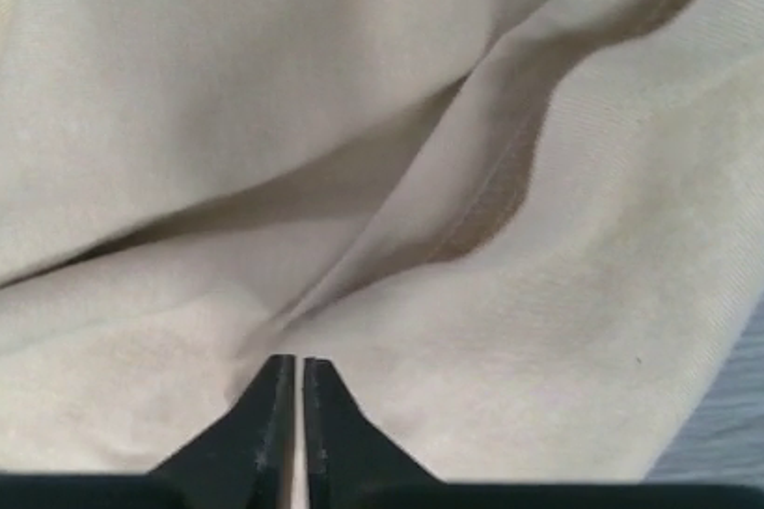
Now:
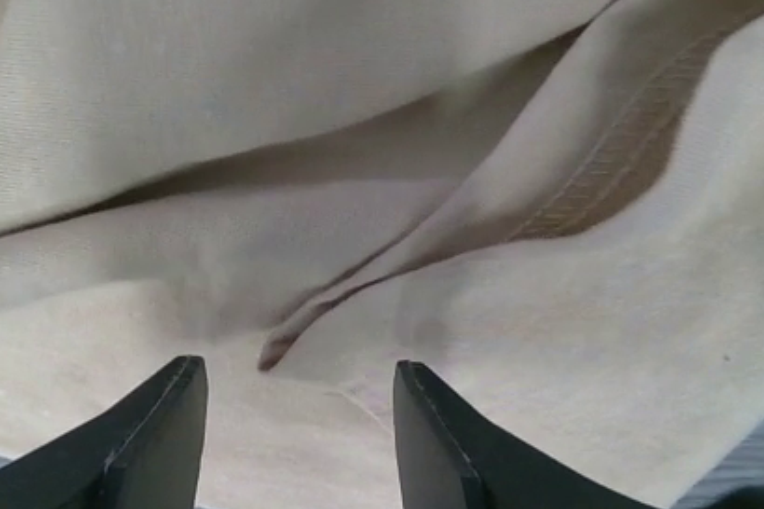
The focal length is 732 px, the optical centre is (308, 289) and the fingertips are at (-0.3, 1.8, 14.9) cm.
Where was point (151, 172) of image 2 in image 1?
[113, 228]
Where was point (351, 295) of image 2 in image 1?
[294, 326]
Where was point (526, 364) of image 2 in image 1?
[466, 378]
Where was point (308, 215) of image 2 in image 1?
[244, 254]
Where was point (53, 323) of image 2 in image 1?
[49, 366]
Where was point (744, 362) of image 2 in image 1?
[655, 364]
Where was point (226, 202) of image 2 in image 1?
[178, 249]
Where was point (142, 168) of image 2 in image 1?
[104, 225]
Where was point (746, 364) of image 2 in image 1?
[657, 365]
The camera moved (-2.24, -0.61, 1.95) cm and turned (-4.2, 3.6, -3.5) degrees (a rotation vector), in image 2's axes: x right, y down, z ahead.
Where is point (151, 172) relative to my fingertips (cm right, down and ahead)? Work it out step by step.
Same point in image 1: (113, 228)
Lens distortion: small
Without the rotation = (113, 228) rotated by (4.2, -3.6, 3.5) degrees = (67, 158)
Disparity in x = 67 - 151 = -84 px
Pixels from centre = 67 - 308 = -241 px
Depth = (focal length * move right - pixels from centre * move ahead) / disparity = (732 * (-2.24) - (-241) * 1.95) / (-84) = (-1639.68 - (-469.95)) / (-84) = -1169.73 / (-84) = 13.9 cm
Right of the camera = (x - centre x) * depth / focal length = (151 - 308) * 13.9 / 732 = -3.0 cm
Down from the camera = (y - centre y) * depth / focal length = (172 - 289) * 13.9 / 732 = -2.2 cm
From the fingertips = (right, down, depth) - fingertips = (-3.0, -2.2, 13.9) - (-0.3, 1.8, 14.9) = (-2.7, -4.0, -1.0) cm
Is that point where the fingertips would close? no
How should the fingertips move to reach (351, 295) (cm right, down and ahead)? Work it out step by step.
Same point in image 1: (294, 326)
Lens distortion: small
Without the rotation = (294, 326) rotated by (4.2, -3.6, 3.5) degrees = (247, 270)
Disparity in x = 247 - 351 = -104 px
Pixels from centre = 247 - 308 = -61 px
Depth = (focal length * move right - pixels from centre * move ahead) / disparity = (732 * (-2.24) - (-61) * 1.95) / (-104) = (-1639.68 - (-118.95)) / (-104) = -1520.73 / (-104) = 14.6 cm
Right of the camera = (x - centre x) * depth / focal length = (351 - 308) * 14.6 / 732 = 0.9 cm
Down from the camera = (y - centre y) * depth / focal length = (295 - 289) * 14.6 / 732 = 0.1 cm
From the fingertips = (right, down, depth) - fingertips = (0.9, 0.1, 14.6) - (-0.3, 1.8, 14.9) = (1.2, -1.7, -0.3) cm
Is that point where the fingertips would close? maybe
